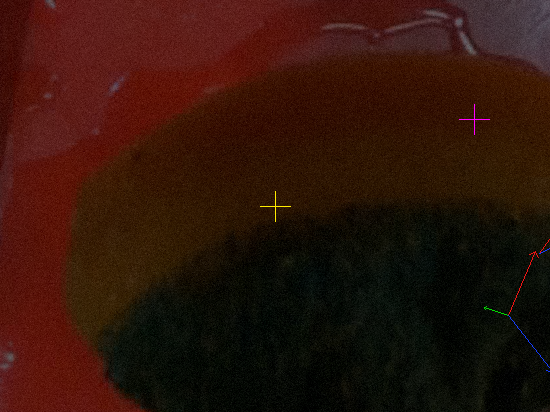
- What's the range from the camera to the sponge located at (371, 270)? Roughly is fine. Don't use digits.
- three inches
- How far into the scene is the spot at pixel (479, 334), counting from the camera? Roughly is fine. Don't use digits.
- three inches
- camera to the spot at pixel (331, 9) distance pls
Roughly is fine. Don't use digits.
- six inches
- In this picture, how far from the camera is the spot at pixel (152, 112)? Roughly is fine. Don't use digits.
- six inches
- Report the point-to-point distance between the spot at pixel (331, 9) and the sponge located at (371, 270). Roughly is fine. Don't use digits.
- four inches
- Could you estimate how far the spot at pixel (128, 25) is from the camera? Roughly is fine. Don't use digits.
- six inches
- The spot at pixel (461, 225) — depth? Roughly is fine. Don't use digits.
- three inches
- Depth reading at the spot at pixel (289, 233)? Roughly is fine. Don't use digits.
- three inches
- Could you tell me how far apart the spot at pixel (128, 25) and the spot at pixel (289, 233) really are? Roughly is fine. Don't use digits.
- four inches
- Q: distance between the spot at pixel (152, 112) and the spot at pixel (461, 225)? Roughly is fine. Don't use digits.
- four inches
